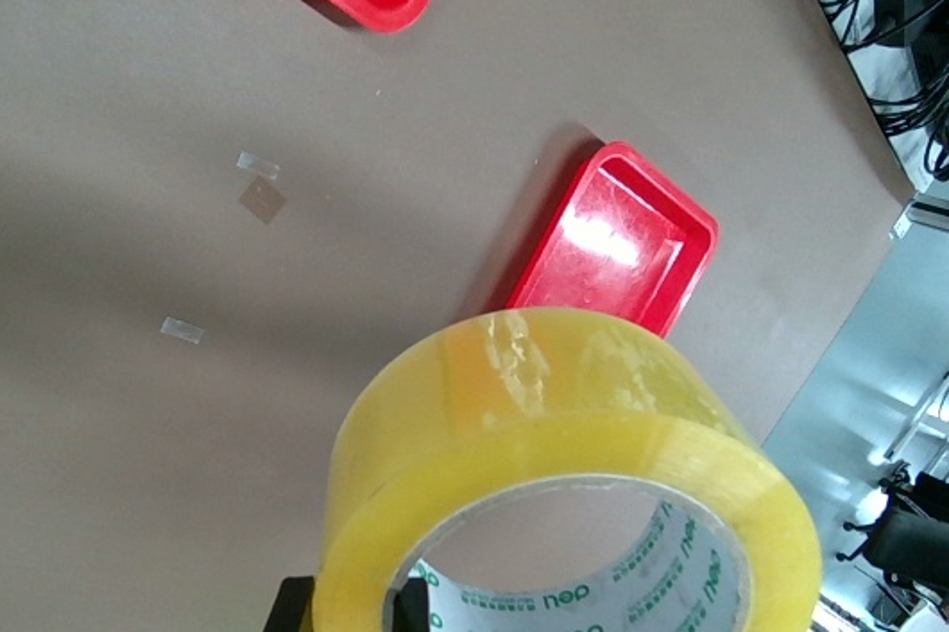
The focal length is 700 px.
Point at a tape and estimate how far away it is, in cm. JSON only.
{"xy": [518, 410], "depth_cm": 12.7}
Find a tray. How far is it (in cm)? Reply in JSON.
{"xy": [625, 249], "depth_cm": 74.7}
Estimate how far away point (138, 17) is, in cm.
41.0
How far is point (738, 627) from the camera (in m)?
0.152
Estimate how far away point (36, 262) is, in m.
0.440
